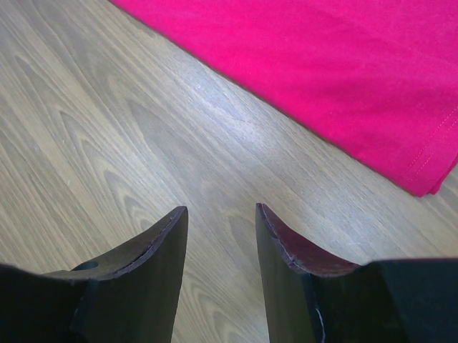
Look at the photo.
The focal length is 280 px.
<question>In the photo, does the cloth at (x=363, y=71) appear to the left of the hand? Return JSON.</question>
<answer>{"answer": false}</answer>
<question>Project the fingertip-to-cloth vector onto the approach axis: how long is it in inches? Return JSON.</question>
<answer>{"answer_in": 5.2}</answer>
